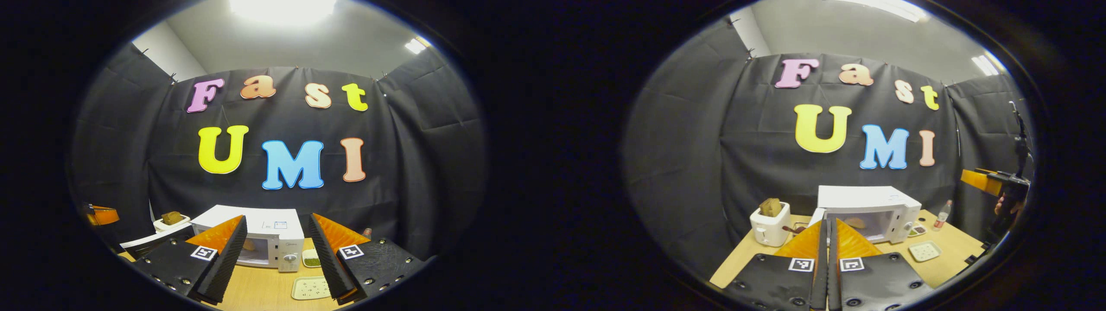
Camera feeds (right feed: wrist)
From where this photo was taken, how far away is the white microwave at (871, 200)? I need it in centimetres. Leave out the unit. 52.1
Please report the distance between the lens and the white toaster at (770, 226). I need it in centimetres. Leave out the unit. 42.9
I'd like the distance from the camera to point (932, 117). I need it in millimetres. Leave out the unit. 927
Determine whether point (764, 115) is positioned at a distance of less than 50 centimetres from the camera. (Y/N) N
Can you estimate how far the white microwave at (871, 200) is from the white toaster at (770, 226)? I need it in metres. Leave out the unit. 0.413
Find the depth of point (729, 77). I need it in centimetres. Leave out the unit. 57.9
